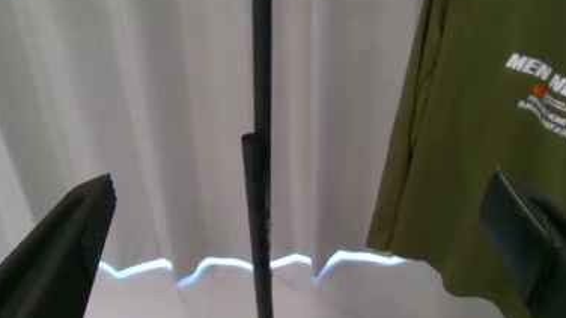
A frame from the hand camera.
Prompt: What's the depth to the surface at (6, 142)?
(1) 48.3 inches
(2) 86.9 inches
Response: 1

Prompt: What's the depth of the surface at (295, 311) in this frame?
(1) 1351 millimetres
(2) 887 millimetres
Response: 1

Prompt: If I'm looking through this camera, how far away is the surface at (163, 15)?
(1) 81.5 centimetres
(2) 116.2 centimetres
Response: 2

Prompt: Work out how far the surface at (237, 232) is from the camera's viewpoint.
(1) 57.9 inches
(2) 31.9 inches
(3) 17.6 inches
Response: 1

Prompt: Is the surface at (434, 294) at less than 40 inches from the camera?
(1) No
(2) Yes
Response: 1

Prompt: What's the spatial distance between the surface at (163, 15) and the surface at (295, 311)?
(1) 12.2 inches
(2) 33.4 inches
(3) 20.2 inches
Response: 2

